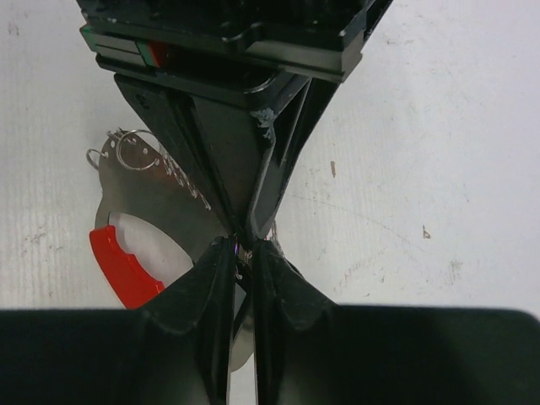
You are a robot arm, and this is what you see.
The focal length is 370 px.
the surface at 96,298 depth (from camera):
21.5 cm
sensor-to-surface at 184,52 distance:
8.7 cm
the surface at 358,118 camera depth:
28.9 cm
the surface at 440,164/the surface at 101,80 closer to camera:
the surface at 101,80
direct distance the surface at 101,80–the surface at 322,143:
16.0 cm
measured depth of the surface at 322,143:
27.7 cm
camera range to the surface at 67,27:
23.0 cm
